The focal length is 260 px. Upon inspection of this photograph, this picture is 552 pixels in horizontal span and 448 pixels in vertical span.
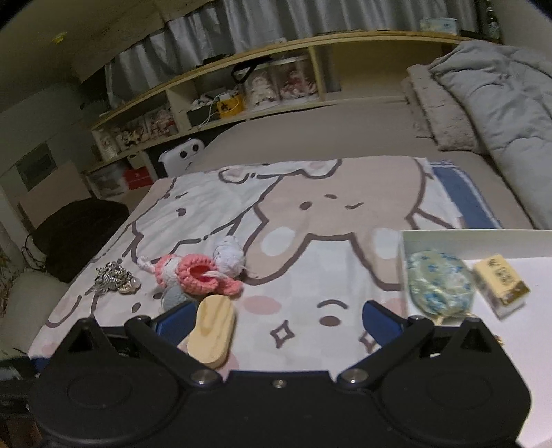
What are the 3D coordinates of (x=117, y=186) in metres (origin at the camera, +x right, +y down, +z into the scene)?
(-1.157, -0.367, 1.514)

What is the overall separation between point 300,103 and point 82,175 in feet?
5.362

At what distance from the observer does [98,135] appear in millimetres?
1251

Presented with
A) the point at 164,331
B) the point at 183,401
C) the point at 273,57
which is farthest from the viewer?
the point at 273,57

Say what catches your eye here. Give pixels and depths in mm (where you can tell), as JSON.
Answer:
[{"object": "white tray", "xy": [538, 348]}, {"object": "grey knitted ball", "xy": [173, 298]}, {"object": "yellow packet", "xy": [500, 279], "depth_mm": 216}, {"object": "shelf", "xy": [276, 86], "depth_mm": 1039}]

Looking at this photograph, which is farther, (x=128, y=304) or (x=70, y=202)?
(x=70, y=202)

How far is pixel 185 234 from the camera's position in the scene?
474 millimetres

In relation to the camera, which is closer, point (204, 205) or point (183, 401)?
point (183, 401)

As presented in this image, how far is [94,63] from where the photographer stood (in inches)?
44.06

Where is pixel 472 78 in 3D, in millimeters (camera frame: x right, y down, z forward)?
(507, -427, 434)

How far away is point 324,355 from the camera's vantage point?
0.250 metres

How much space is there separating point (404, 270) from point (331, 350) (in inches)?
4.56

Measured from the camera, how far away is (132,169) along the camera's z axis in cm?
141.3

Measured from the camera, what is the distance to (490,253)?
26.5 centimetres

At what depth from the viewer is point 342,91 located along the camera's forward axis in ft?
3.517

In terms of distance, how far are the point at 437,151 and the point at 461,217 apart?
341 mm

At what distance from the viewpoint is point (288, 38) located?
1024mm

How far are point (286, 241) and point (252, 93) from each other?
0.952 meters
